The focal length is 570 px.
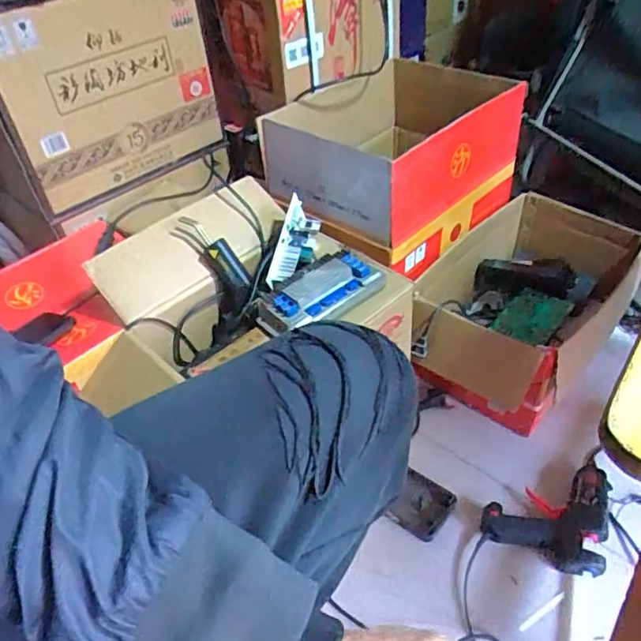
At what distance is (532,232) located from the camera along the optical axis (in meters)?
1.068

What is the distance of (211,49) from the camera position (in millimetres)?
982

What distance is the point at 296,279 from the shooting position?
75.9 cm

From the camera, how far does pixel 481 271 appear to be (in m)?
1.049

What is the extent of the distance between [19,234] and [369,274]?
71.9 centimetres

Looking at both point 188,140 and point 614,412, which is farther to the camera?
point 188,140

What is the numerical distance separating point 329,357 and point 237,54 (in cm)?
77.3

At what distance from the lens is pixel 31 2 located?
0.744m

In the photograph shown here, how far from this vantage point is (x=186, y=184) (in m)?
1.005

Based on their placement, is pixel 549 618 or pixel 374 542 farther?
pixel 374 542

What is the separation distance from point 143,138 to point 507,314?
0.703 m

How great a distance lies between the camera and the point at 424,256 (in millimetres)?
935

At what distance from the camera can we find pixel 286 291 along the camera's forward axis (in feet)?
2.459

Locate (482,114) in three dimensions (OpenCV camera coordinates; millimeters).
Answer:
(256, -324, 891)

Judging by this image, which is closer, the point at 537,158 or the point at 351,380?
the point at 351,380

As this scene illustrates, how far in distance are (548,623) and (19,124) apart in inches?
38.78

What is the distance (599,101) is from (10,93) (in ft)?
3.488

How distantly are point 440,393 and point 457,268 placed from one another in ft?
0.732

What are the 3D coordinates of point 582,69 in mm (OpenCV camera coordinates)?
(529, -505, 1139)

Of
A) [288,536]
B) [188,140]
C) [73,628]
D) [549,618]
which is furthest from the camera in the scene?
[188,140]

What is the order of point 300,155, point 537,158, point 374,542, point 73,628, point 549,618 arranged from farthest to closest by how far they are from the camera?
point 537,158, point 300,155, point 374,542, point 549,618, point 73,628

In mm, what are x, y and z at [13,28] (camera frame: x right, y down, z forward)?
(-408, -389, 751)

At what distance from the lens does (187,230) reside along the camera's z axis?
2.661 ft
